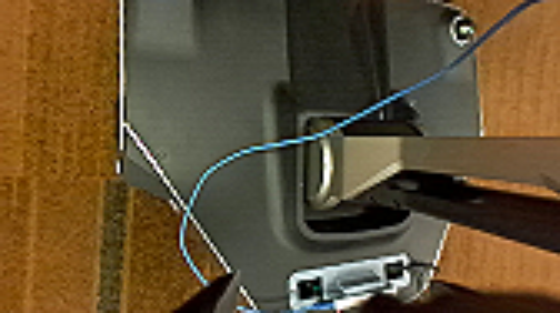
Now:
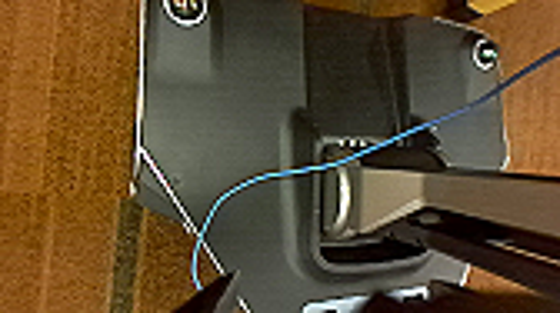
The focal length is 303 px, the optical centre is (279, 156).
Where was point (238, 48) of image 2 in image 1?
[220, 22]
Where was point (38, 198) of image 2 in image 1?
[19, 181]
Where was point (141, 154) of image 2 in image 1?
[124, 128]
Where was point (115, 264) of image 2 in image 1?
[101, 247]
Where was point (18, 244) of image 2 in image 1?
[1, 229]
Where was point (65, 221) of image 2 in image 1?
[48, 205]
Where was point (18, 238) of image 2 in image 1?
[1, 222]
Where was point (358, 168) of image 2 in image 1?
[340, 138]
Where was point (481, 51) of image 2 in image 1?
[458, 28]
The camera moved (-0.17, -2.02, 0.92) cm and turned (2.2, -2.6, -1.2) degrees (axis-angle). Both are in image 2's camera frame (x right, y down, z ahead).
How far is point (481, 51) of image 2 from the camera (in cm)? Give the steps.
Same point in image 1: (458, 28)
Lens distortion: small
Without the rotation = (458, 28) rotated by (-2.2, 2.6, 1.2) degrees = (477, 42)
Shift in y = 42 - 51 = -9 px, too small to triangulate
Depth by eye: about 56.2 cm
